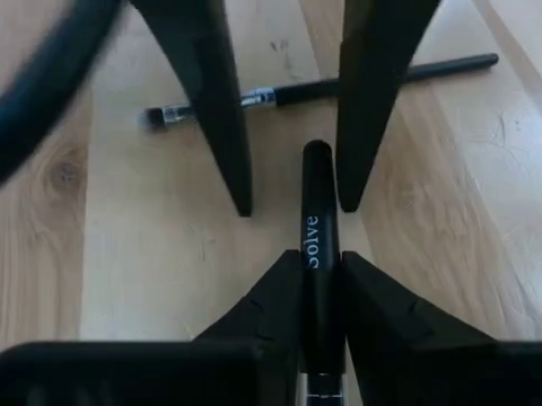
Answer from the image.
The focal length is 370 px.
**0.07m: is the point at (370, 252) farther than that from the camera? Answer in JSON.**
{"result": true}

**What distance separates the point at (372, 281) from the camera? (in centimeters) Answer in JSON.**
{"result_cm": 8.3}

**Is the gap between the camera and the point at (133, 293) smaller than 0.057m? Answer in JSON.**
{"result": false}

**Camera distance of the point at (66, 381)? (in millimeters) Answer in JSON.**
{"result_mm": 37}

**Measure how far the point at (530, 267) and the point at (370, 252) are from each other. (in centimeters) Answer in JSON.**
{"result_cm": 5.7}

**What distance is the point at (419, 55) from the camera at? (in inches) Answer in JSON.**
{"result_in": 6.4}

